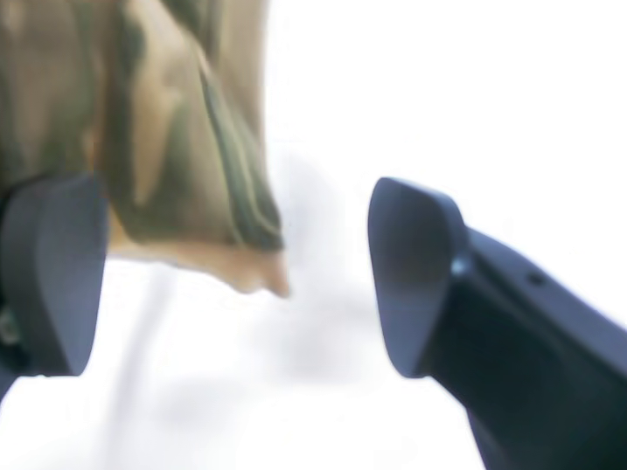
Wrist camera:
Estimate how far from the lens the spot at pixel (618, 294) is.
Estimated at 189 mm.

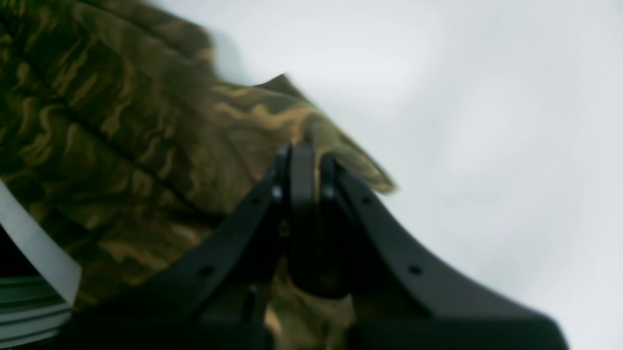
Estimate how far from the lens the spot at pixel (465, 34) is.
Estimated at 273 mm.

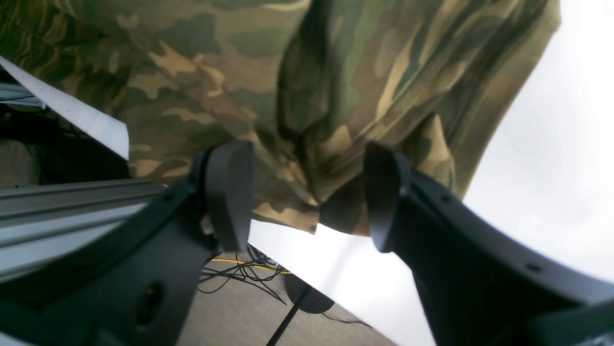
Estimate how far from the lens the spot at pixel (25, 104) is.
Estimated at 719 mm.

